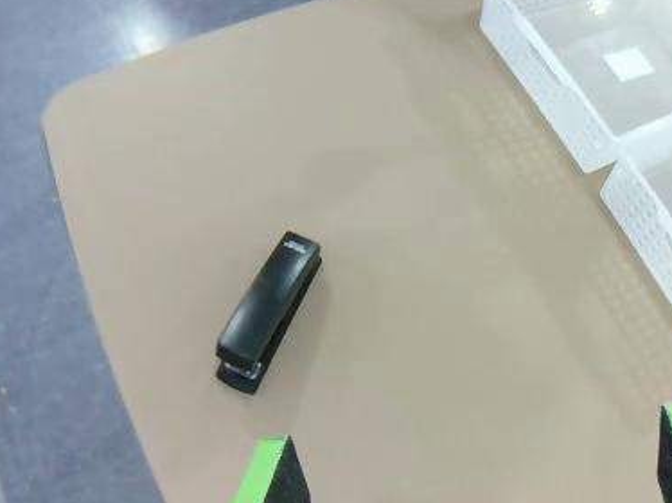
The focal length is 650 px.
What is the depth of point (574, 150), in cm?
58.6
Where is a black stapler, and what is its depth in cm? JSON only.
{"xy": [257, 326], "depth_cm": 42.6}
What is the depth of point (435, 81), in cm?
60.1
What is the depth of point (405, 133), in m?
0.571
